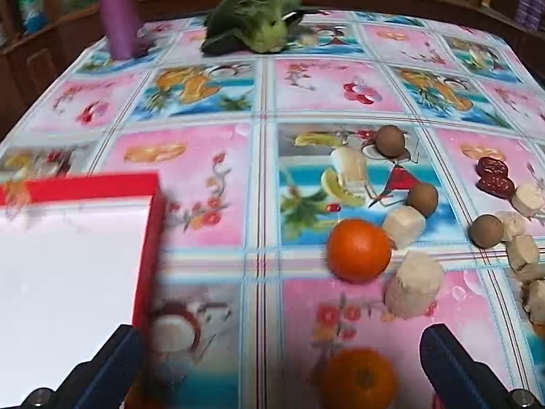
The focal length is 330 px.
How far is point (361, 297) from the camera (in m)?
0.16
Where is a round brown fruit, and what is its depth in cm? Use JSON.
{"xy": [389, 140], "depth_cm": 22.1}
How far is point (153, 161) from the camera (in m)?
0.23
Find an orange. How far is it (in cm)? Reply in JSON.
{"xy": [357, 245], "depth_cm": 15.3}
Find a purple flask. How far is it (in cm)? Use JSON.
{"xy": [124, 17], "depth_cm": 33.4}
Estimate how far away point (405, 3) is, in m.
0.95
